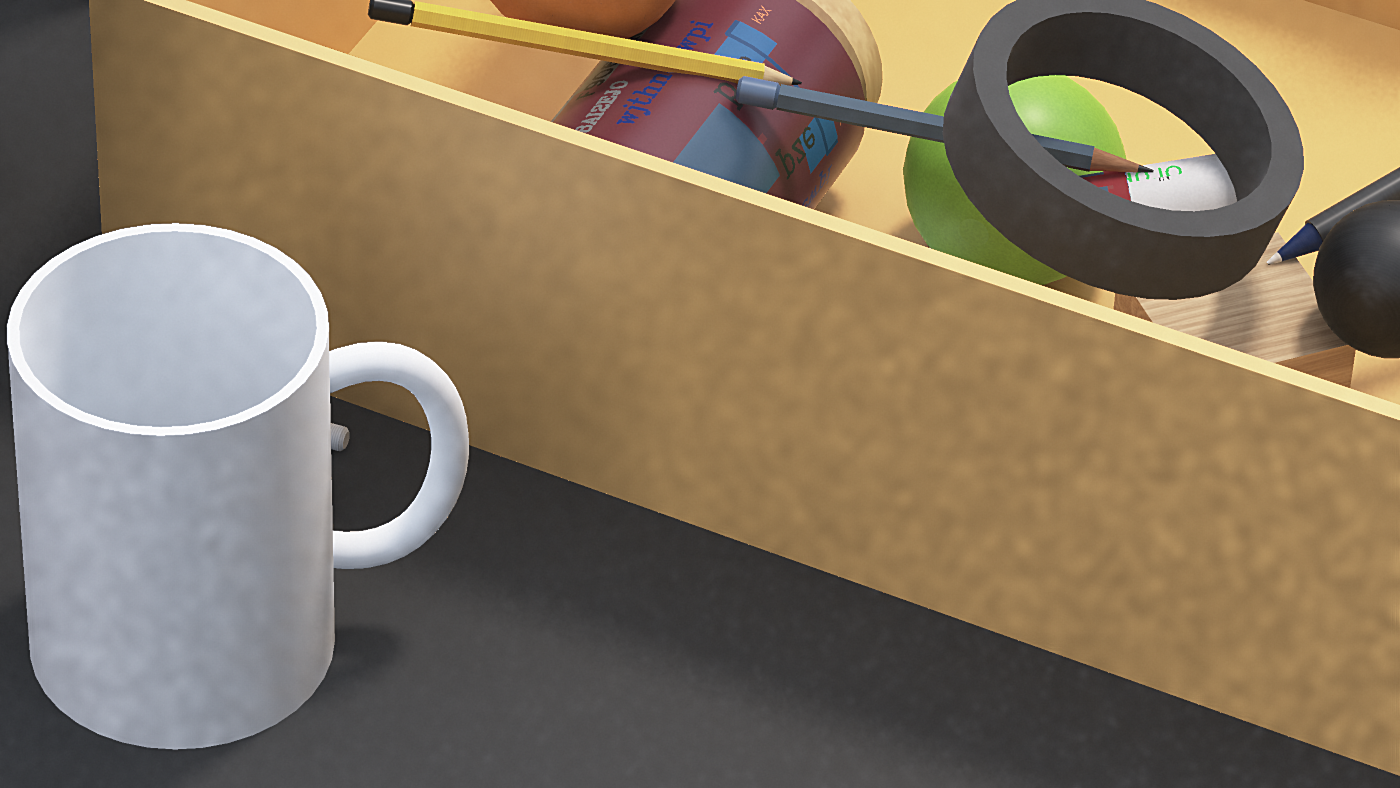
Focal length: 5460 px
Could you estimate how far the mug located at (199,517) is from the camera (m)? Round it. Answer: 1.4 metres
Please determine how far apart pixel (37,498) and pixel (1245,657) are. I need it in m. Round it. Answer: 0.3 metres
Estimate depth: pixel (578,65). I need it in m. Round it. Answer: 1.6 metres
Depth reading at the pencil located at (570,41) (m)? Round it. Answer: 1.5 metres
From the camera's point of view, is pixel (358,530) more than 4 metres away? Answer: Nope
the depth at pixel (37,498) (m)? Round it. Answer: 1.4 metres
